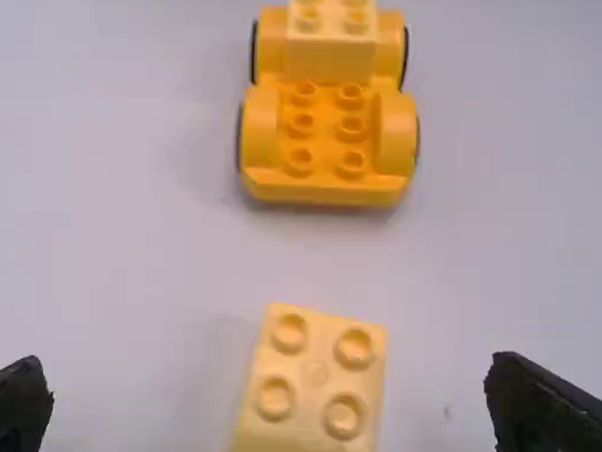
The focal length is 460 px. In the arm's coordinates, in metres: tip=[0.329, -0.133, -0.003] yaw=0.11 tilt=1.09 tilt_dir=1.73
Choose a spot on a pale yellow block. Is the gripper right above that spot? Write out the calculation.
Pale yellow block: at (306, 444)
Spot straight below the gripper: (273, 392)
Offset right in the picture ≈ 0.007 m
Offset up in the picture ≈ -0.011 m
Picture right, in the arm's axes = (cos(yaw), sin(yaw)) = (cos(0.11), sin(0.11)) = (0.994, 0.110)
Picture up, in the arm's axes = (-sin(yaw), cos(yaw)) = (-0.110, 0.994)
Move = offset right * picture right + offset up * picture up = 0.007 * (0.994, 0.110) + (-0.011) * (-0.110, 0.994) = (0.008, -0.010) m
Target = tip + move = (0.329, -0.133) + (0.008, -0.010) = (0.337, -0.143) m
Distance to move = sqrt(0.008^2 + (-0.010)^2) = 0.013 m
Lined up (within 0.02 m)? 0.013 < 0.02, so yes
